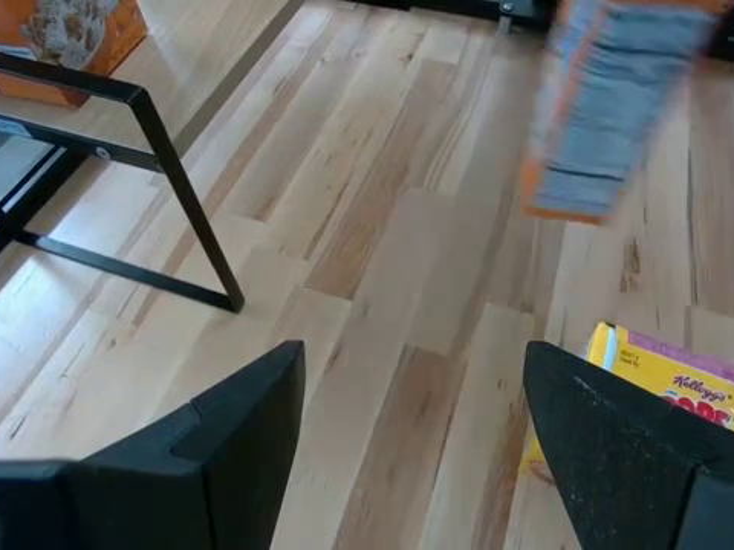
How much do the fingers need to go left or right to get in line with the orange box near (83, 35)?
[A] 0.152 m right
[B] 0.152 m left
B
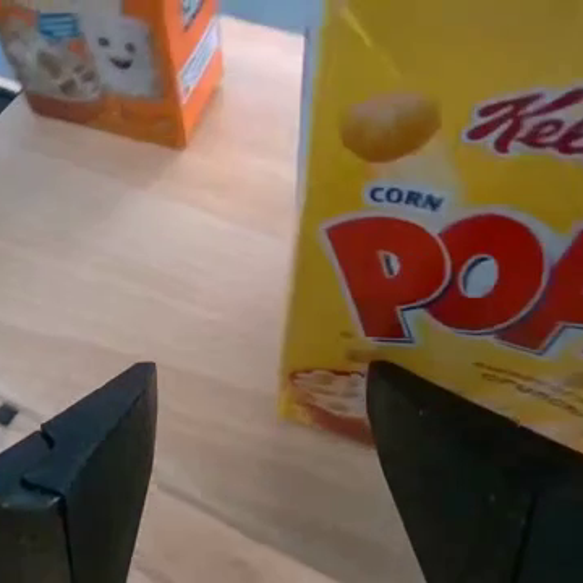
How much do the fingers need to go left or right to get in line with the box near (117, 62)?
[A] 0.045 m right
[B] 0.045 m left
B
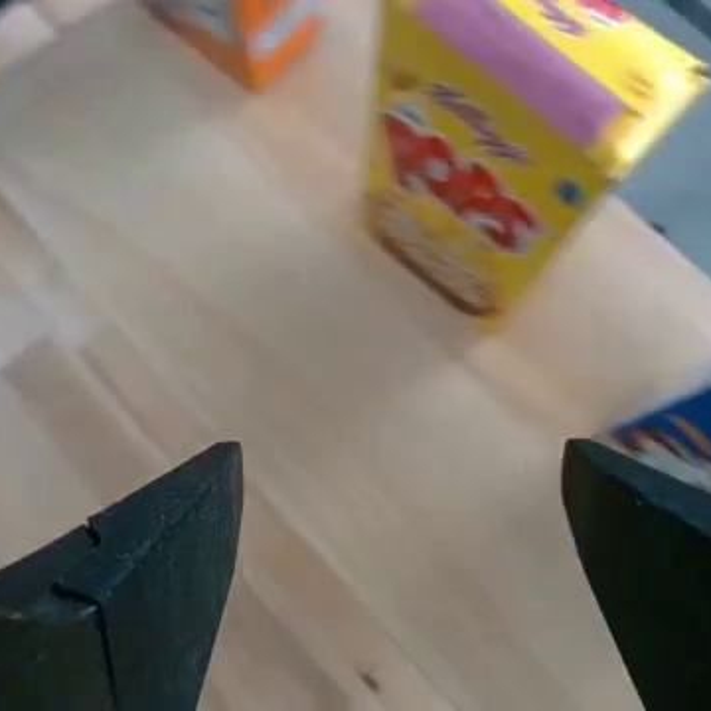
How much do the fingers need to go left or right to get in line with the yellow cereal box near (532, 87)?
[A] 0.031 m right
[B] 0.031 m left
A
